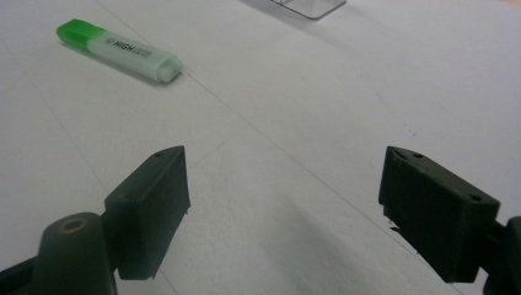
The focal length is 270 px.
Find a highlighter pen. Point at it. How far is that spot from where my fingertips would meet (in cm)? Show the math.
Where the fingertips would meet: at (281, 162), depth: about 11.2 cm
Highlighter pen: at (152, 63), depth: about 19.4 cm
Forward = object depth - fingertip depth = 19.4 - 11.2 = 8.2 cm
Right of the fingertips: about -8.7 cm
Down from the fingertips: about -6.8 cm
Straight-line distance = sqrt(forward^2 + right^2 + down^2) = sqrt(8.2^2 + (-8.7)^2 + (-6.8)^2) = 13.8 cm
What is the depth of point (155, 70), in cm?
19.2
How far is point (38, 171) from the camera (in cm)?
15.9
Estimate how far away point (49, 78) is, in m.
0.21
